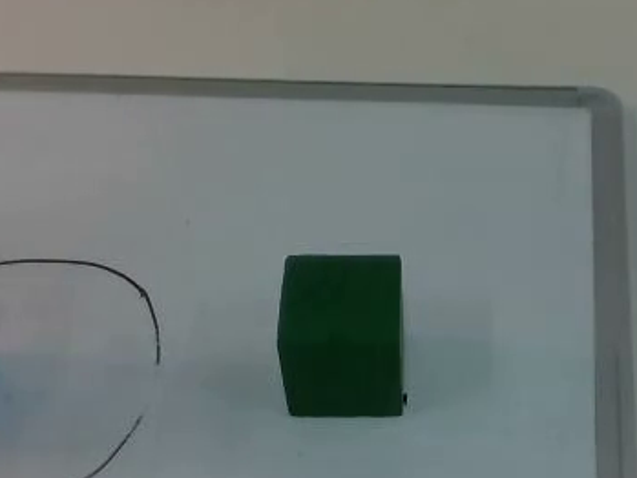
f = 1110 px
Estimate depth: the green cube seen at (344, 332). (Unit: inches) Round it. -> It's about 17 in away.
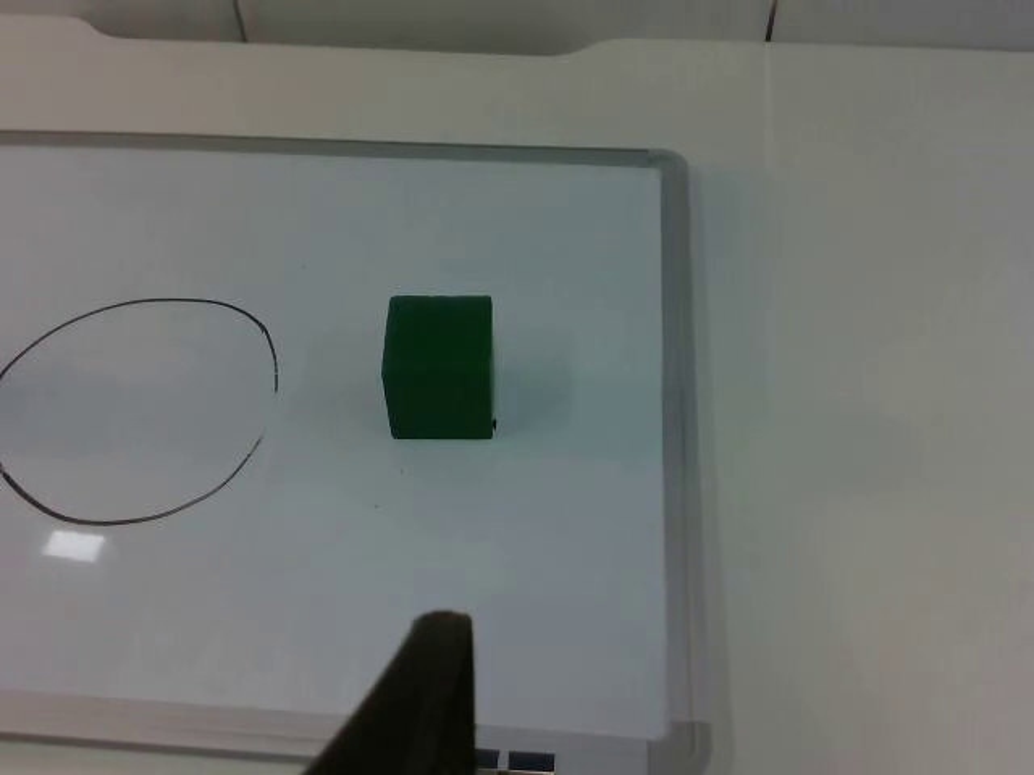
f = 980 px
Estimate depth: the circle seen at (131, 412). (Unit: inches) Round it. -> It's about 19 in away.
